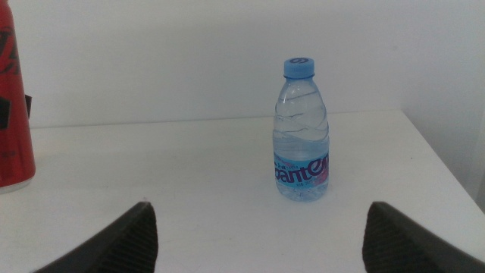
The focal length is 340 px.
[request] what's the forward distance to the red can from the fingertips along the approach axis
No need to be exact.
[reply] Approx. 6 in.
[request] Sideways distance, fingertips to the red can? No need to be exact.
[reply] 7 in left or so.
